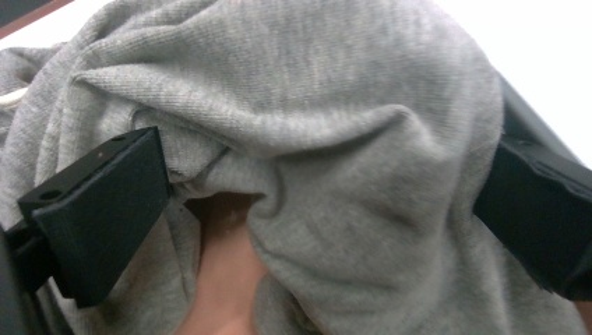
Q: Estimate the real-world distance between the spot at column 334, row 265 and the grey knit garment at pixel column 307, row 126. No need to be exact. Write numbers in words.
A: Five centimetres.
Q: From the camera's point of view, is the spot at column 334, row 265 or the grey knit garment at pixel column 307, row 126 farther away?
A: The spot at column 334, row 265.
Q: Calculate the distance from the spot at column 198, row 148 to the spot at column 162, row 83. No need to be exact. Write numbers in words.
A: Two centimetres.
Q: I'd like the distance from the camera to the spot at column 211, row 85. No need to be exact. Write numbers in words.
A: Seven centimetres.
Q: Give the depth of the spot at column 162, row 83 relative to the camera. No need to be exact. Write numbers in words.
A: Seven centimetres.
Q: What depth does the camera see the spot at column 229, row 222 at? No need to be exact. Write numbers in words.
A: Fifteen centimetres.
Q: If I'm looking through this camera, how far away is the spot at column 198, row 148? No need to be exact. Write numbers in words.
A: Eight centimetres.
